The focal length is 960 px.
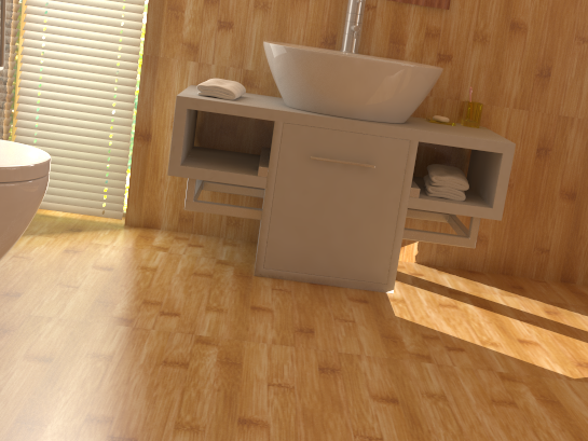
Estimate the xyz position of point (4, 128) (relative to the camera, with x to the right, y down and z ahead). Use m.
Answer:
(-1.05, -0.33, 3.55)

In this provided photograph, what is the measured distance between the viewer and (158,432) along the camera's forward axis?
6.52 feet

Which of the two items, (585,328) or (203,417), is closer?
(203,417)

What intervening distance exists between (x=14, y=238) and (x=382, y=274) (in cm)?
155

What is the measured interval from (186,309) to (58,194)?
1124mm

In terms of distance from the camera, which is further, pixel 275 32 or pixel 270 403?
pixel 275 32

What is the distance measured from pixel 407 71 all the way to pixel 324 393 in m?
1.26

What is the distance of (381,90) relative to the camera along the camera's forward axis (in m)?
3.15

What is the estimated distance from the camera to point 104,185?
369 centimetres

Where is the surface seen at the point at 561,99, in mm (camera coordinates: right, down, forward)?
(1031, -466, 3644)

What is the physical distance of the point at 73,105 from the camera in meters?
3.65

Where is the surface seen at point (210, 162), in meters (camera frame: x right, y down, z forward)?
(-0.29, -0.20, 3.34)

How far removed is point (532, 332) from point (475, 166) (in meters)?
0.78

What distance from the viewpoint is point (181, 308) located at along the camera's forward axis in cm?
281

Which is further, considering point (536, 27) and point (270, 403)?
point (536, 27)

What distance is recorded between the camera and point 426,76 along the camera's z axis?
319 cm

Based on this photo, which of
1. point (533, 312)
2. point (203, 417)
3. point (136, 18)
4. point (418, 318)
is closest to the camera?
point (203, 417)

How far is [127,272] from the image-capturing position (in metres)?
3.10

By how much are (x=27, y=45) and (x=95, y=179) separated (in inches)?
21.6

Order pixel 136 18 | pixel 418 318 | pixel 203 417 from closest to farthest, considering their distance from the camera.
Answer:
pixel 203 417, pixel 418 318, pixel 136 18

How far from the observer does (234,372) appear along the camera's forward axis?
2370 mm

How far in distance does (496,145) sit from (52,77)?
1.67 m

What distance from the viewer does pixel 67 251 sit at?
10.6 ft
